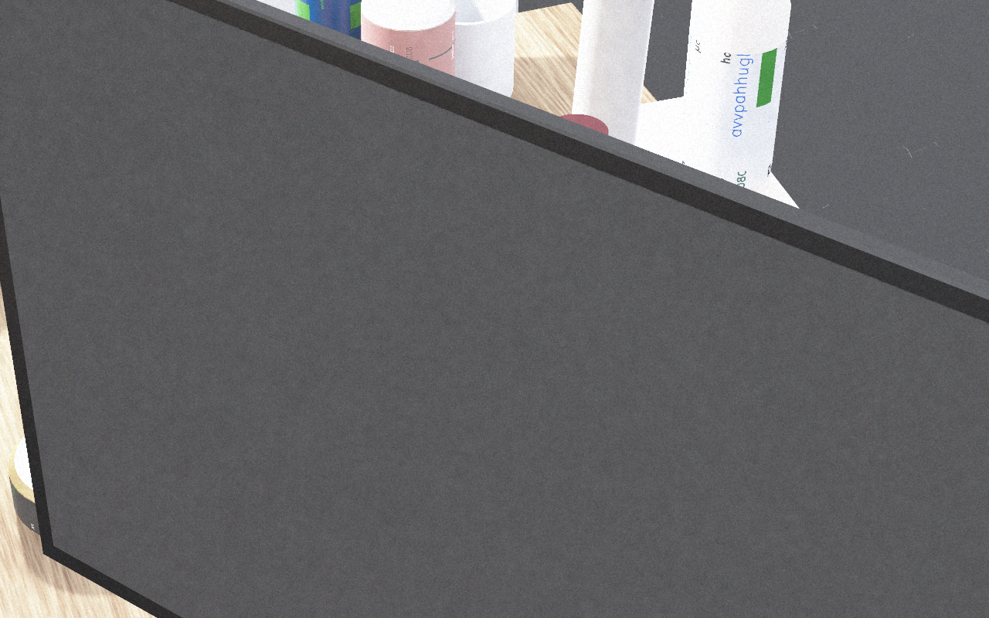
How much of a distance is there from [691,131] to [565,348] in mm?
759

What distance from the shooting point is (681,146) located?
148.5 centimetres

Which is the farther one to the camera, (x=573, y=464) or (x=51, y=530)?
(x=51, y=530)

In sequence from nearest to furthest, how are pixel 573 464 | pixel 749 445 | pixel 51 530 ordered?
pixel 749 445 → pixel 573 464 → pixel 51 530

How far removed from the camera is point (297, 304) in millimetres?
801

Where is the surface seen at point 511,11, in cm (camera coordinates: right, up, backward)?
(1.2, 21.8, -154.7)

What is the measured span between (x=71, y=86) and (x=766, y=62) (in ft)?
2.301

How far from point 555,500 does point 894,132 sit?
2.453m

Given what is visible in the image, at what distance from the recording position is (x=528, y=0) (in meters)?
3.419

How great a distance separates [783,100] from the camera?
3198mm

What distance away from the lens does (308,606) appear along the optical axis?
903 millimetres

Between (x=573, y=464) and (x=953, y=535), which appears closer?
(x=953, y=535)

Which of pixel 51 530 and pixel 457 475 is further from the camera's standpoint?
pixel 51 530

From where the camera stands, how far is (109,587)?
0.995 metres

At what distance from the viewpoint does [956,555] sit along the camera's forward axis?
671mm

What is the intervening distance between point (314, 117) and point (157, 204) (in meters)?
0.107

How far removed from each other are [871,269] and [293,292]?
25.2cm

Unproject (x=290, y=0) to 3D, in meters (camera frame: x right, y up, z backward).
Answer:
(-0.171, 0.258, -1.760)

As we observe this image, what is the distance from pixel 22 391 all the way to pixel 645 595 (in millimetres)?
329

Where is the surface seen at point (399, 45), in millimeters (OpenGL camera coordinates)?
(-65, 181, -1446)

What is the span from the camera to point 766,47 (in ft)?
4.623

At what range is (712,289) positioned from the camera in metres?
0.673

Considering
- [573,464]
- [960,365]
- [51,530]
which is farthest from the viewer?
[51,530]
